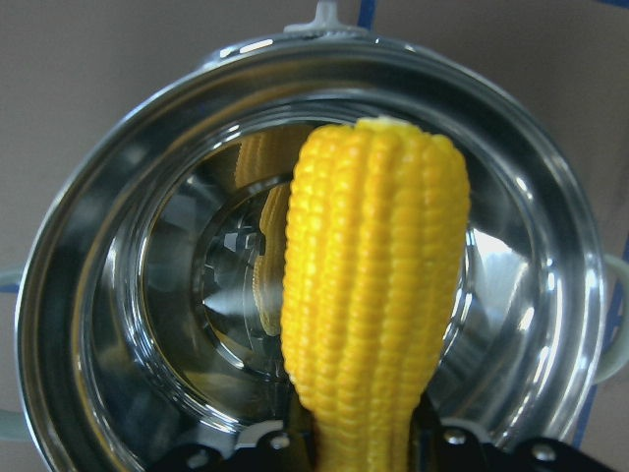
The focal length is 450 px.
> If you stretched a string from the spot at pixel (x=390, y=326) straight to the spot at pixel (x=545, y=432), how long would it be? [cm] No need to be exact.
12
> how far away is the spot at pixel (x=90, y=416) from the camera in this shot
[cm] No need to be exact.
18
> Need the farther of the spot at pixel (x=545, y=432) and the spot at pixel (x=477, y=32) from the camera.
spot at pixel (x=477, y=32)
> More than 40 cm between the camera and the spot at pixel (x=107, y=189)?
no
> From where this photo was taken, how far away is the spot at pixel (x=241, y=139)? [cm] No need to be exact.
19
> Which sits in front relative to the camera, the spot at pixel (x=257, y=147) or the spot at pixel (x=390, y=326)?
spot at pixel (x=390, y=326)
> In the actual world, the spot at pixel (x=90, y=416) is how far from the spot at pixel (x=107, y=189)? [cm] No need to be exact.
9
